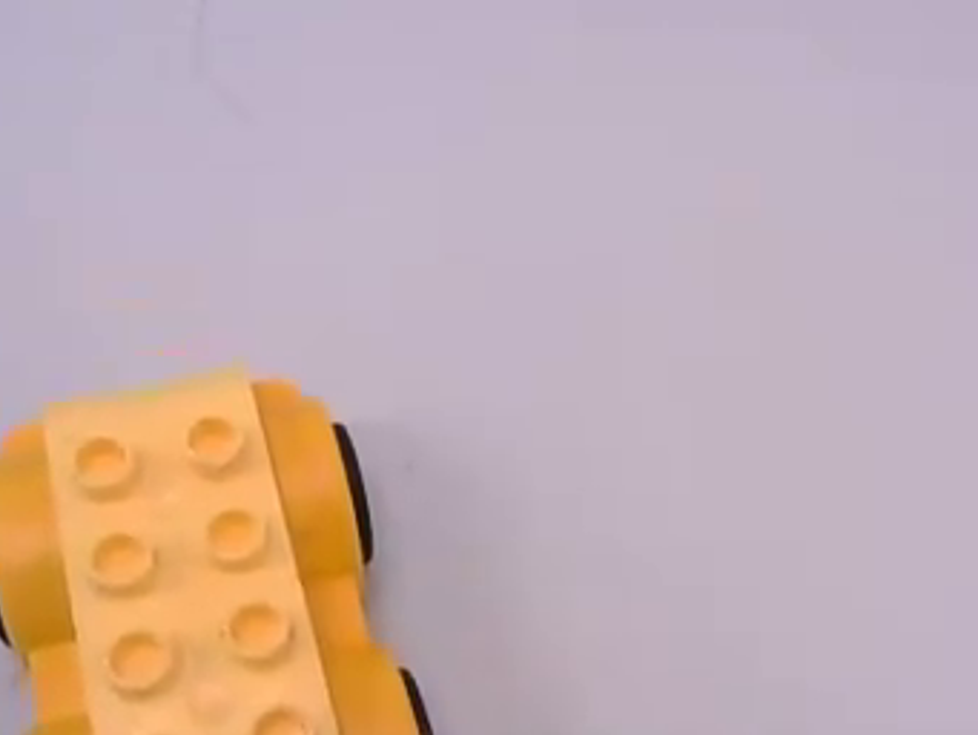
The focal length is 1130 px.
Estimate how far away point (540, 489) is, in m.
0.23
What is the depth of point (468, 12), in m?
0.29
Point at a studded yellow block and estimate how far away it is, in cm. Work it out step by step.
Pixel: (167, 535)
Endpoints: (39, 717), (365, 626)
Apparent span = √((365 - 39)² + (717 - 626)²) = 338 px
Real span ≈ 5.0 cm
Depth = focal length × real span / apparent span = 1130 × 5.0 / 338 = 16.7 cm
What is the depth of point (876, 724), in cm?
21.8
